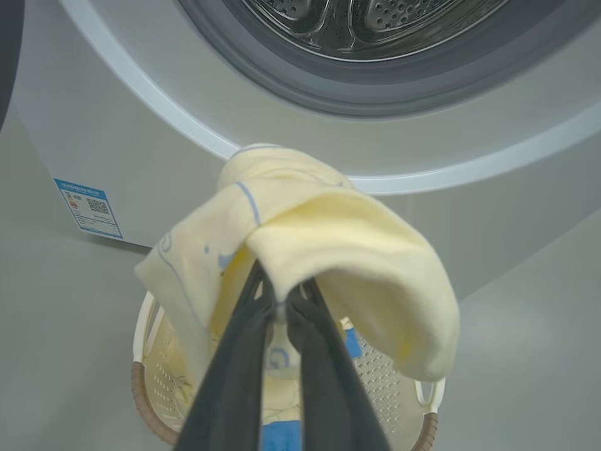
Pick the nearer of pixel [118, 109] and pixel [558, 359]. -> Looks like pixel [118, 109].
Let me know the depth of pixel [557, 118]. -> 256 mm, roughly.
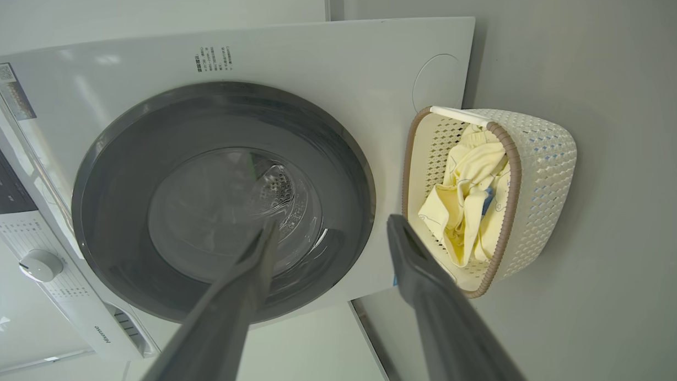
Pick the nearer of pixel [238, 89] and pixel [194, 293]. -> Looks like pixel [238, 89].
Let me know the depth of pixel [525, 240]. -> 376 mm, roughly.
